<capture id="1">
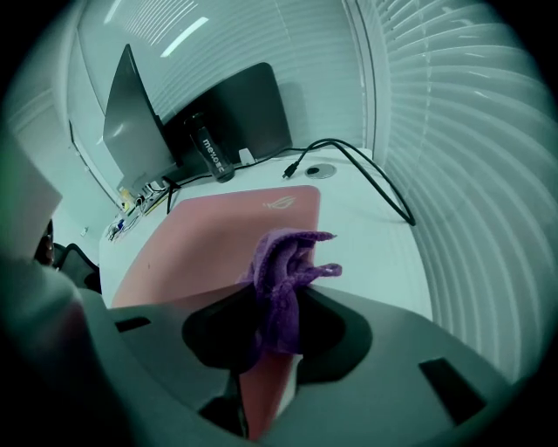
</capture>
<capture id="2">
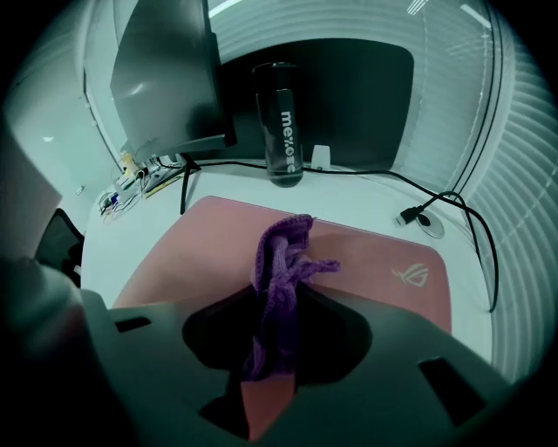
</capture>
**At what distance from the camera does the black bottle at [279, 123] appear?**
164 millimeters

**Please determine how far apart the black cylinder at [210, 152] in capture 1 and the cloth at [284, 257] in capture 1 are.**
354 millimeters

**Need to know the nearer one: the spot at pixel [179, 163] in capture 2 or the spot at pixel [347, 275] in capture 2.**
The spot at pixel [347, 275] in capture 2

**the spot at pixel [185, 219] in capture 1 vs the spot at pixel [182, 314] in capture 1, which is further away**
The spot at pixel [185, 219] in capture 1

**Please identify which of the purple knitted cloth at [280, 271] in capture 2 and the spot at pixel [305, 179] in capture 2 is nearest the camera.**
The purple knitted cloth at [280, 271] in capture 2

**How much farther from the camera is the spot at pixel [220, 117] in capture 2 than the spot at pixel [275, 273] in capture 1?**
34 millimeters

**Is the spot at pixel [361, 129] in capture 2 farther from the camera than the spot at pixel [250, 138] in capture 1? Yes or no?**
No

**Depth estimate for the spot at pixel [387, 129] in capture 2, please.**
163 millimeters

